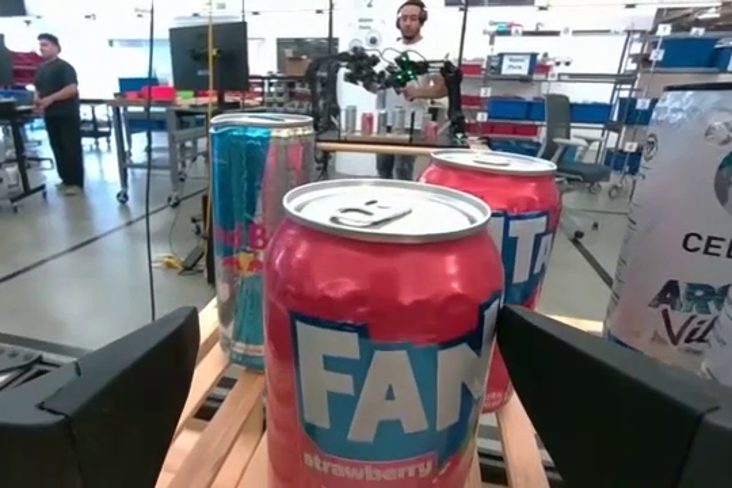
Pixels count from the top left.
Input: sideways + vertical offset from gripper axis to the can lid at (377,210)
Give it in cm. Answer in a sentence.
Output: It's 0.6 centimeters right and 2.5 centimeters up in the gripper's frame.
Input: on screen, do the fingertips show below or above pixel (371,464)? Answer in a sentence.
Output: In the picture, the fingertips are above pixel (371,464).
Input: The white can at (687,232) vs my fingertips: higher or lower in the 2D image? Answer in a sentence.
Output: In the 2D image, the white can at (687,232) appears higher than the fingertips.
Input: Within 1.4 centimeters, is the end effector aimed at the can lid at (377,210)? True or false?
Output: False
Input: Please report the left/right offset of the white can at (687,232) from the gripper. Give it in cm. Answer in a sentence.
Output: To line the gripper up with the white can at (687,232), it needs to move 13.1 centimeters right.
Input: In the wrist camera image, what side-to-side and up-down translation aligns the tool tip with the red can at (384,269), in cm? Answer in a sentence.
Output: Pointing the fingers straight at the red can at (384,269) calls for a shift of 0.5 centimeters right and 1.7 centimeters up.
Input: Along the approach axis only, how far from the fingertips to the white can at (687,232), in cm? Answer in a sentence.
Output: Depth-wise, along the approach, the white can at (687,232) lies in front of the fingers by 6.0 centimeters.
